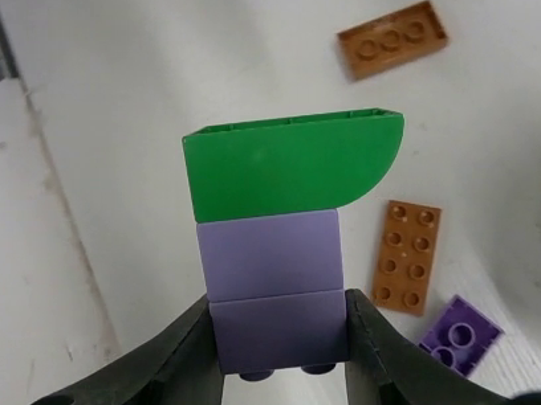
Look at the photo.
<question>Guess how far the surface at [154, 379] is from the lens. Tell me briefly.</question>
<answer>0.085 metres from the camera.</answer>
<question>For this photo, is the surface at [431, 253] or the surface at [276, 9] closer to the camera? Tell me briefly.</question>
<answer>Closer: the surface at [431, 253]</answer>
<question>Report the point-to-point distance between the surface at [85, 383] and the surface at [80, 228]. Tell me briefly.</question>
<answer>approx 0.275 metres</answer>
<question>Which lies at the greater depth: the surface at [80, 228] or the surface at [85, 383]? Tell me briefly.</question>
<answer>The surface at [80, 228], I'd say.</answer>
